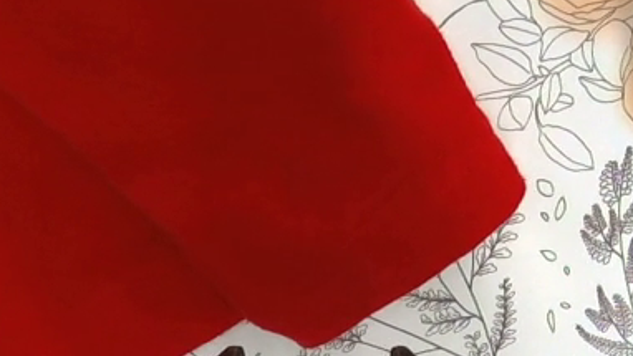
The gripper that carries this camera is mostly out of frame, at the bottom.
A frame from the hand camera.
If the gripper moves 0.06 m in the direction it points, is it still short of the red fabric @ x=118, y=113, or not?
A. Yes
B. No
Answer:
B. No
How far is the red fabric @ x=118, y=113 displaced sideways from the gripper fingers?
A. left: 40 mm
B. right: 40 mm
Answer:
A. left: 40 mm
